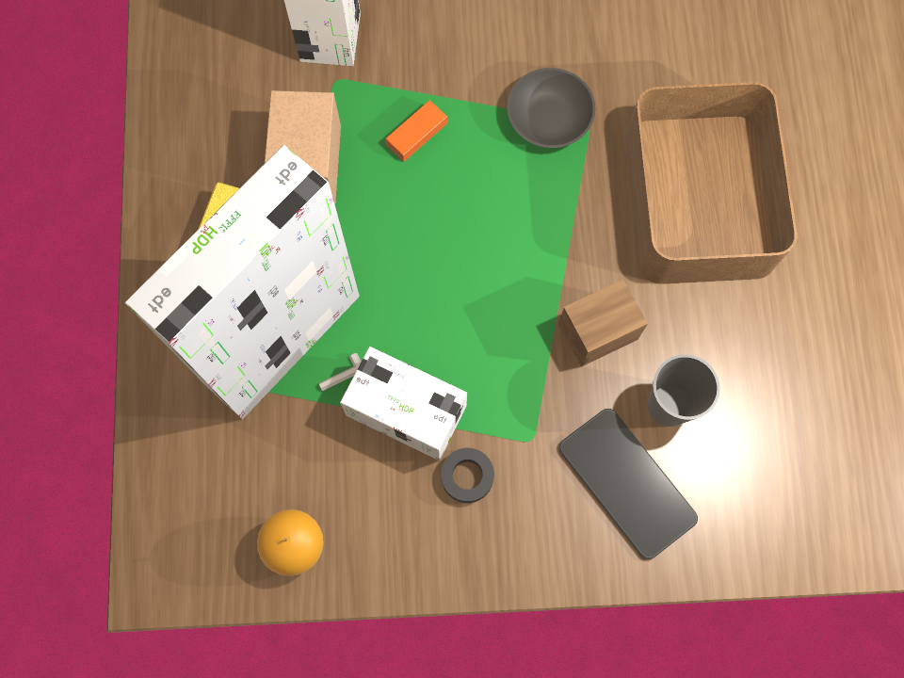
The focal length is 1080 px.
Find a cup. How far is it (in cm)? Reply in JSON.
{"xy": [683, 390], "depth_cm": 118.2}
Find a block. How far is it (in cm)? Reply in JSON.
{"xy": [416, 131], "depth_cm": 125.1}
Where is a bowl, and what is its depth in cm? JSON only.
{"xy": [551, 107], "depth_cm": 127.5}
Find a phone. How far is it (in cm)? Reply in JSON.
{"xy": [628, 483], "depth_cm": 115.5}
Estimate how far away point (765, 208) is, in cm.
124.4
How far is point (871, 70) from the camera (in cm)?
129.4
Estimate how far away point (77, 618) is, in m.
1.719
